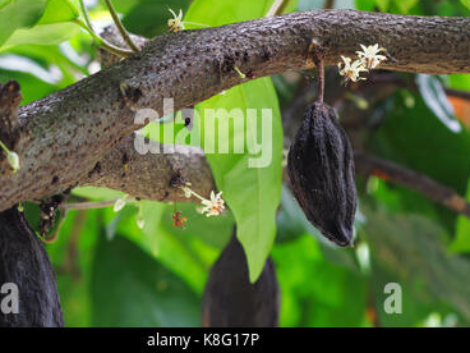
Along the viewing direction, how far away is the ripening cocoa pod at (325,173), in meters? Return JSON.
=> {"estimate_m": 0.681}
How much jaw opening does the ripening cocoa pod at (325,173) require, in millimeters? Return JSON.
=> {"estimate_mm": 46}
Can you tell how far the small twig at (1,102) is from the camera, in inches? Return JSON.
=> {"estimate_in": 24.1}
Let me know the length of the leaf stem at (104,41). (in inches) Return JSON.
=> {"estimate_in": 2.1}
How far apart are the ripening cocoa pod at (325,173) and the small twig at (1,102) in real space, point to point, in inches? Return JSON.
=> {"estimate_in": 9.0}
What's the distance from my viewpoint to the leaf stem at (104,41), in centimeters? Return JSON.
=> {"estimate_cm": 77.6}
